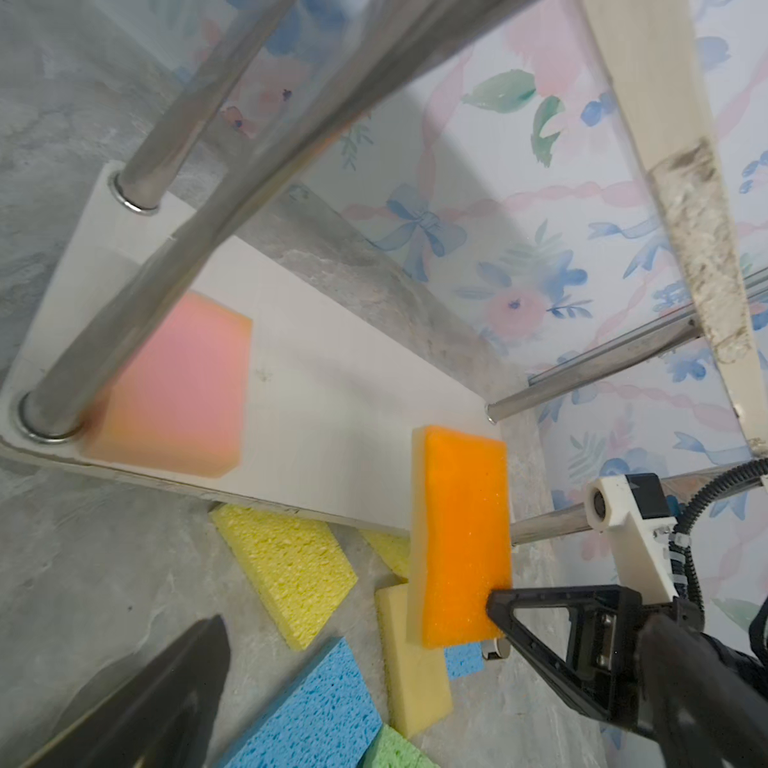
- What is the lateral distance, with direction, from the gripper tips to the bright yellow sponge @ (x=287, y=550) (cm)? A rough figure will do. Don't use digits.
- twelve centimetres to the left
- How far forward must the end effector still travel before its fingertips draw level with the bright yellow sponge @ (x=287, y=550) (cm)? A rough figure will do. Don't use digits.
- nineteen centimetres
